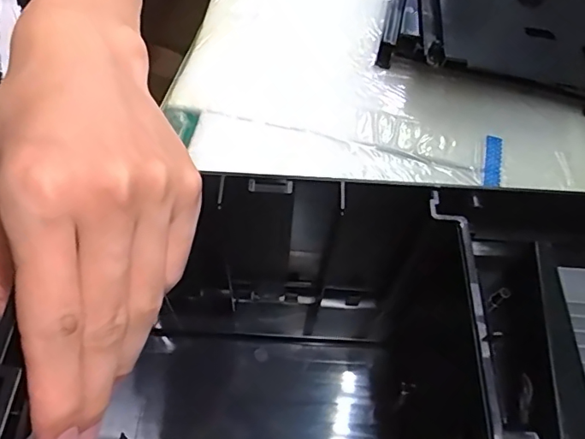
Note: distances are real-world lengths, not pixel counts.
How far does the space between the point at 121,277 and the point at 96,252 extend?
0.51 inches

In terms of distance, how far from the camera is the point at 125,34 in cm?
21.6

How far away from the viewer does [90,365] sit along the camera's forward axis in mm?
165

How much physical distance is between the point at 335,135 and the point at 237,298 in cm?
15.7

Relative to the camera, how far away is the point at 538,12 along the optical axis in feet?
1.393

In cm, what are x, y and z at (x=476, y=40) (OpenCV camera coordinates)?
(15.9, -15.5, 43.3)

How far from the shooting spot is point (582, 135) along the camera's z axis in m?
0.416

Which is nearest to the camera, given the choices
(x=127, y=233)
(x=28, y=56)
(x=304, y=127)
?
(x=127, y=233)

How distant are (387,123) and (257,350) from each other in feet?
0.682

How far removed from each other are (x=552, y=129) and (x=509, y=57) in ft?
0.234

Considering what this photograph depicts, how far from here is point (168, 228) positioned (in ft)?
0.590

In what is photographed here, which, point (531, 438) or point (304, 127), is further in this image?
point (304, 127)

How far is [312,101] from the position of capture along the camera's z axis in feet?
1.338

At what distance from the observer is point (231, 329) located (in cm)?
30.3

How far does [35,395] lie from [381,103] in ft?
1.088

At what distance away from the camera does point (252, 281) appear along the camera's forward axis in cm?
30.1

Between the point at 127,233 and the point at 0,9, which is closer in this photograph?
the point at 127,233

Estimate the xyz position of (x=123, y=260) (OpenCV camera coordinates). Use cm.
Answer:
(-5.6, 1.3, 16.6)

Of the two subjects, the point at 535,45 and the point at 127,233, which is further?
the point at 535,45

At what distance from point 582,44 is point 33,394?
458 millimetres

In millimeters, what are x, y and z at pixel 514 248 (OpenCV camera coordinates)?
(100, 13, 231)

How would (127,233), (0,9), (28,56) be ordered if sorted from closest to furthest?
(127,233) < (28,56) < (0,9)

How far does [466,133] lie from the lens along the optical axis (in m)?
0.397
